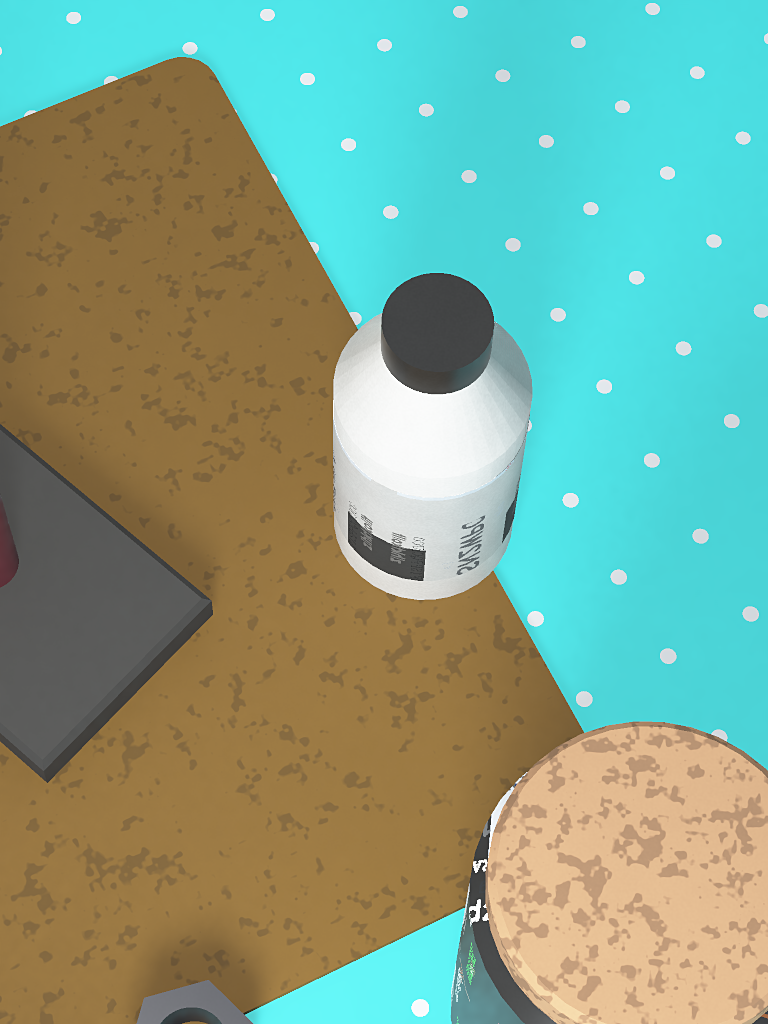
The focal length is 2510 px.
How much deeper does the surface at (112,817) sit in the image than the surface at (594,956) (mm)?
153
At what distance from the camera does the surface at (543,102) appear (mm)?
848
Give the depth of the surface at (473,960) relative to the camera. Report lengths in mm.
619
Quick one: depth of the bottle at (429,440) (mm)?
682
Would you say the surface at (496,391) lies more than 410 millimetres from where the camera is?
yes
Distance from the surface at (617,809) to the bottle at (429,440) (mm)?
130
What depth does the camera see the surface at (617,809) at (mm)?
600
